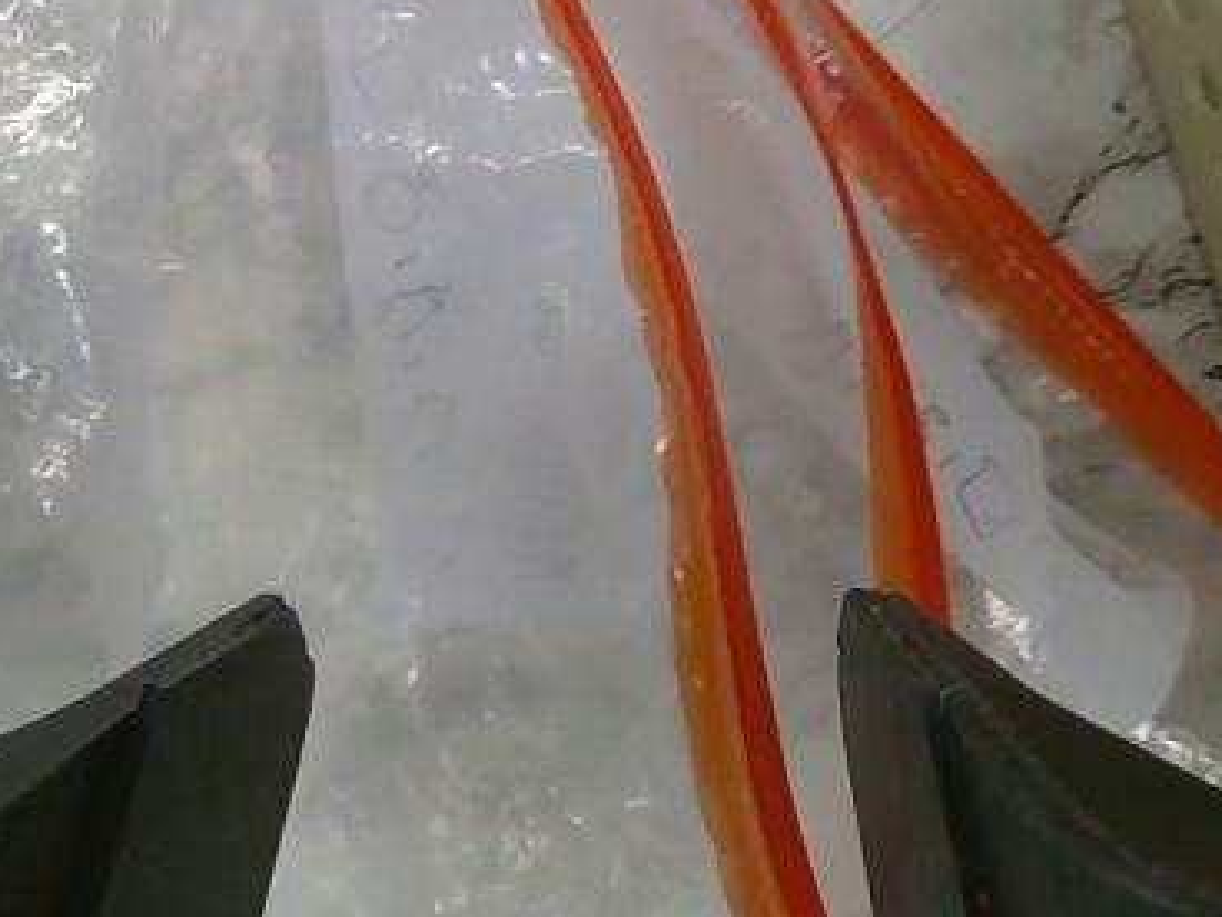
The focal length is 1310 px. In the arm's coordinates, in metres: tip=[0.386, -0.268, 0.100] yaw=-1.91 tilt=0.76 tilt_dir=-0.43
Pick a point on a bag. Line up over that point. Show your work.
Bag: at (58, 310)
Going straight down, the gripper lands at: (552, 507)
Error right in the image: about -0.084 m
Error up in the image: about 0.036 m
Image right, in the arm's axes = (cos(yaw), sin(yaw)) = (cos(-1.91), sin(-1.91)) = (-0.333, -0.943)
Image up, in the arm's axes = (-sin(yaw), cos(yaw)) = (0.943, -0.333)
Move = error right * image right + error up * image up = -0.084 * (-0.333, -0.943) + 0.036 * (0.943, -0.333) = (0.062, 0.067) m
Target = tip + move = (0.386, -0.268) + (0.062, 0.067) = (0.448, -0.201) m
Length of the move = sqrt(0.062^2 + 0.067^2) = 0.091 m
Already lined up (within 0.02 m)? 0.091 >= 0.02, so no
